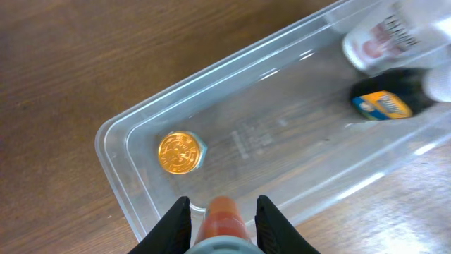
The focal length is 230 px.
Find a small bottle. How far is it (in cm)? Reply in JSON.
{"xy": [392, 95], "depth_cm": 21.0}
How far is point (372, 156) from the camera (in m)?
0.270
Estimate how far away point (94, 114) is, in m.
0.273
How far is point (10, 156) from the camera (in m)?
0.269
